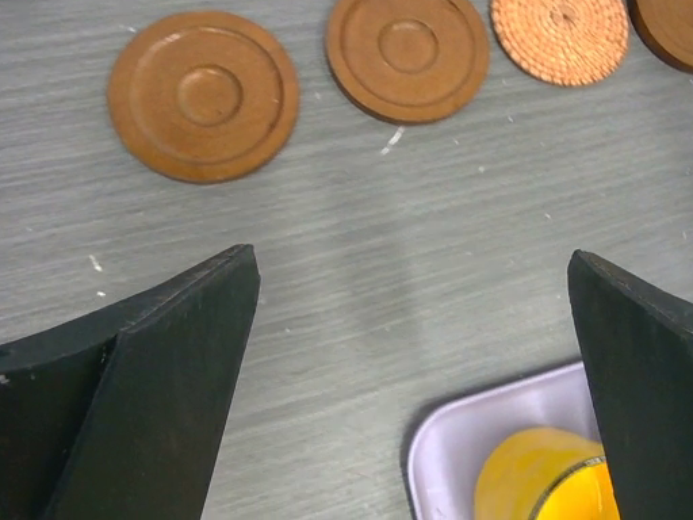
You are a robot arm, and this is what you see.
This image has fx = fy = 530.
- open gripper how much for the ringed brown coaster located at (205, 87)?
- around 10.8 cm
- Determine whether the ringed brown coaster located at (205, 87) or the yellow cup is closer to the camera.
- the yellow cup
